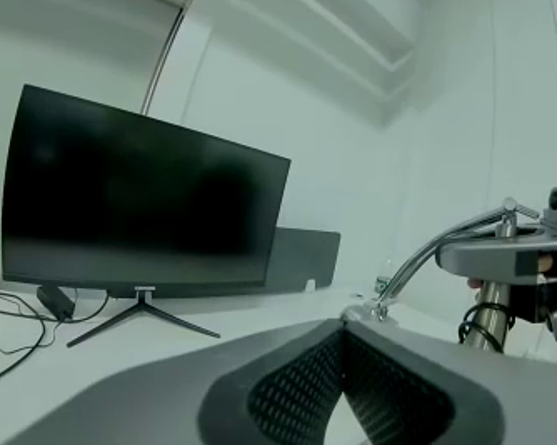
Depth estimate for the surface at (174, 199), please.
~21.1in
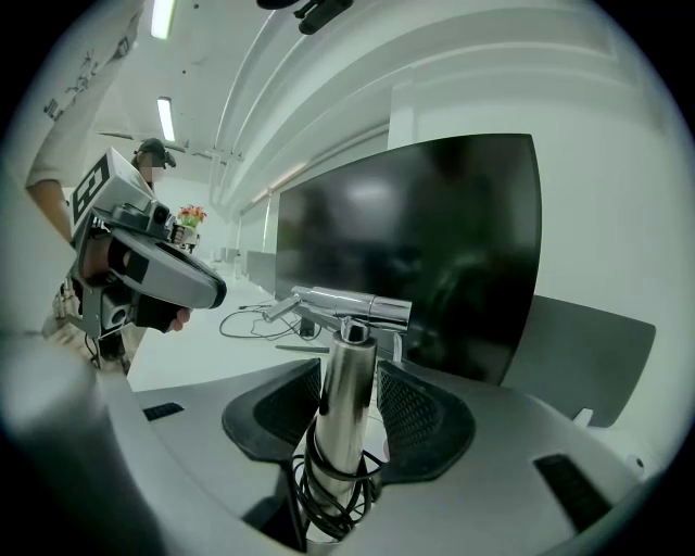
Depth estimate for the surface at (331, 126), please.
~29.9in
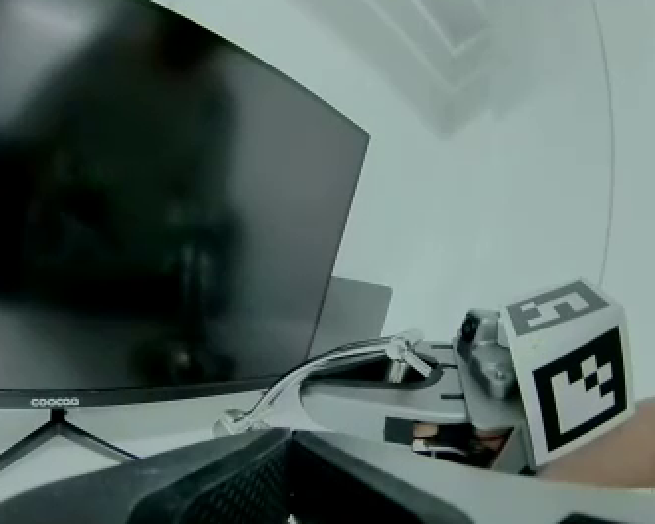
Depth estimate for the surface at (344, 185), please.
~14.8in
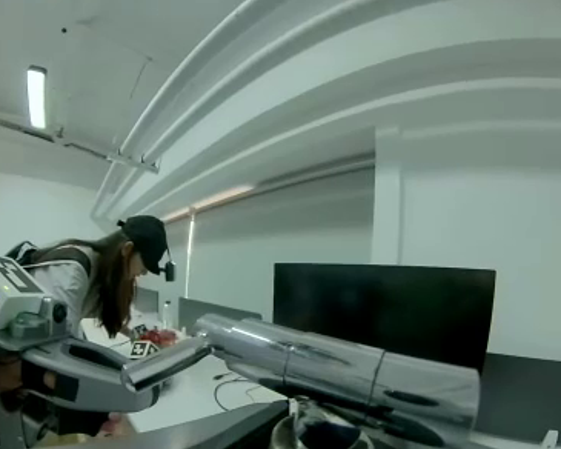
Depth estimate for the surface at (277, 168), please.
~53.1in
